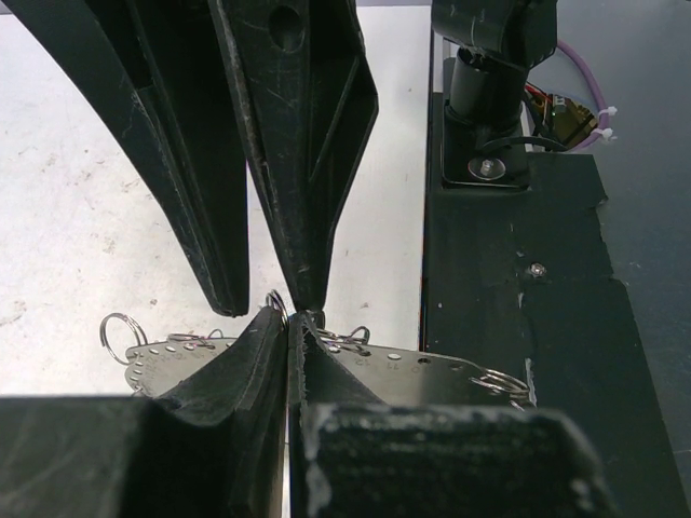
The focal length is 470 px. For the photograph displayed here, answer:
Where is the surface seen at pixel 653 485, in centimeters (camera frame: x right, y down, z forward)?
(16.1, 11.9, 25.7)

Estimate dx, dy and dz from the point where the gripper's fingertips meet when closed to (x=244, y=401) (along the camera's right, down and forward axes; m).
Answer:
(0.002, 0.005, -0.074)

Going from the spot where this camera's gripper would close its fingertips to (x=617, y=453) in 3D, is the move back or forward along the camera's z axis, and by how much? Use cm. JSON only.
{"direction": "forward", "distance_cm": 11.9}

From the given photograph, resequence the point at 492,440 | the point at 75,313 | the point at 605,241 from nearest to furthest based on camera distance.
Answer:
the point at 492,440, the point at 75,313, the point at 605,241

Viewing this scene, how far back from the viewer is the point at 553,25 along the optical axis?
0.36 meters

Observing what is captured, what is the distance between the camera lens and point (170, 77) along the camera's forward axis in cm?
11.9

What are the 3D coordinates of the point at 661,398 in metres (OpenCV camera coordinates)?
(0.183, 0.082, 0.286)

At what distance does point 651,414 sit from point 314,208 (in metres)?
0.26

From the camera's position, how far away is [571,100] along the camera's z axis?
475mm

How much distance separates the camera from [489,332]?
0.32m

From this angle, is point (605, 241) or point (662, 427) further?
point (605, 241)

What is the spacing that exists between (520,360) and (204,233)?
23.7 centimetres

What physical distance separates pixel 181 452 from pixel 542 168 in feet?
1.39

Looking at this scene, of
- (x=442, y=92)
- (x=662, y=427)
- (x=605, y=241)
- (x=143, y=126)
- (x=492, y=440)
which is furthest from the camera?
(x=442, y=92)

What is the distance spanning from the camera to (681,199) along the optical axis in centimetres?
38.6

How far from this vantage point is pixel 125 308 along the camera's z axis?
13.13 inches

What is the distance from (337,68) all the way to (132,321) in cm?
25.8

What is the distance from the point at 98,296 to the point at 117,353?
5.7cm

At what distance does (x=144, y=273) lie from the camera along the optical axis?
0.35 metres

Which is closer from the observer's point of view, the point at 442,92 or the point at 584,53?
the point at 442,92

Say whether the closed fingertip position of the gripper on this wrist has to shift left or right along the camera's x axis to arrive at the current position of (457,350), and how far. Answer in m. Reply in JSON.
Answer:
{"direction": "right", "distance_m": 0.090}

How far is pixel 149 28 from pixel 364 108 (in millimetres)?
70

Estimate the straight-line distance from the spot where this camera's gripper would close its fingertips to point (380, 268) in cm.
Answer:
20.8

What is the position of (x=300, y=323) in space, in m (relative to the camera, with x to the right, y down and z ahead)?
(-0.012, 0.017, 0.125)

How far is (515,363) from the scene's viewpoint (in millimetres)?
302

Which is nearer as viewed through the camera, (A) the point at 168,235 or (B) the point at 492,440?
(B) the point at 492,440

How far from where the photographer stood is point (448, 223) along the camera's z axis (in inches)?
14.82
